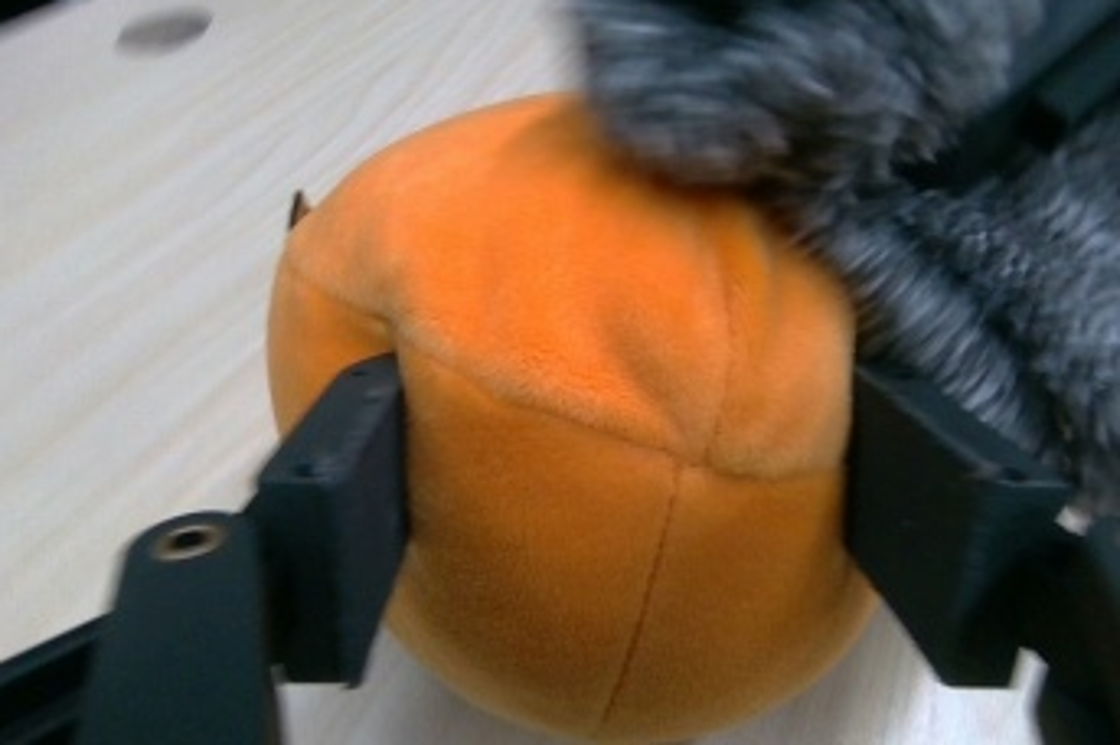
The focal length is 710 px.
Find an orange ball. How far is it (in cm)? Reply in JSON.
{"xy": [586, 436], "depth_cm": 7.6}
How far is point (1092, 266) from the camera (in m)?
0.090
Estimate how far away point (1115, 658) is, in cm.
5.4
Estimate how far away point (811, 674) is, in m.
0.092
